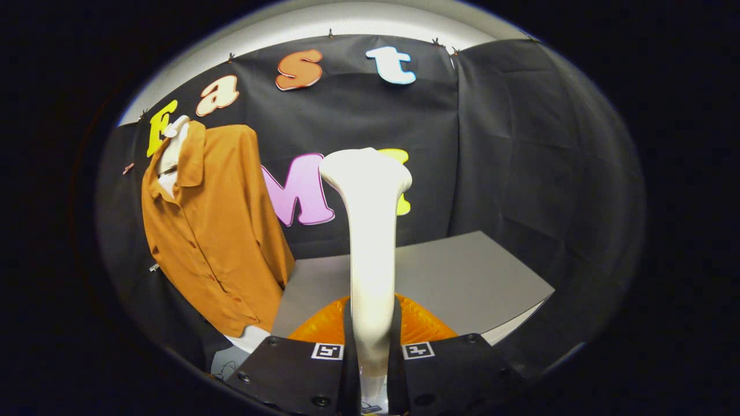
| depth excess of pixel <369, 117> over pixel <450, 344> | 22.3 inches |
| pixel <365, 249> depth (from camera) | 4.6 inches |
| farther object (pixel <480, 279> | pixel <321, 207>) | pixel <321, 207> |
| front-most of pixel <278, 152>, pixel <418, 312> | pixel <418, 312> |
